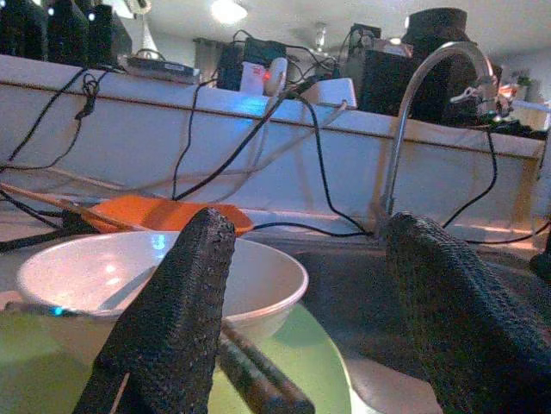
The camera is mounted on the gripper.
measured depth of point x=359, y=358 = 28.6 centimetres
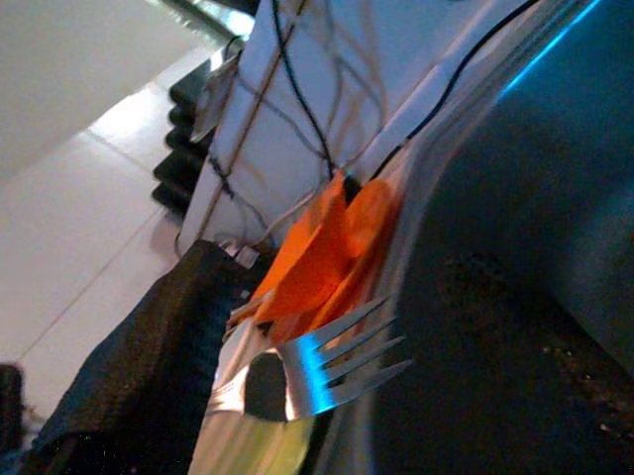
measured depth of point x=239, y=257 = 77.8 centimetres
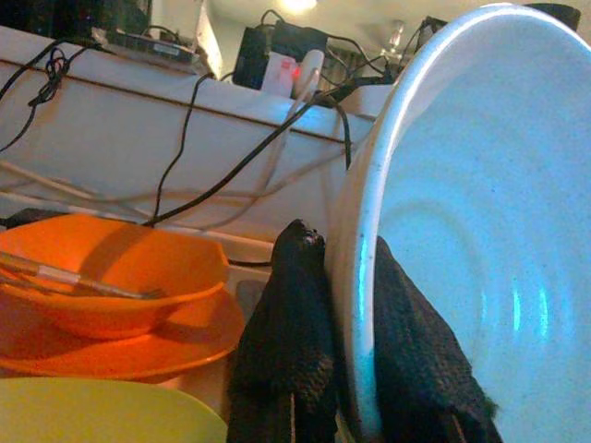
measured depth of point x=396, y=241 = 13.2 centimetres
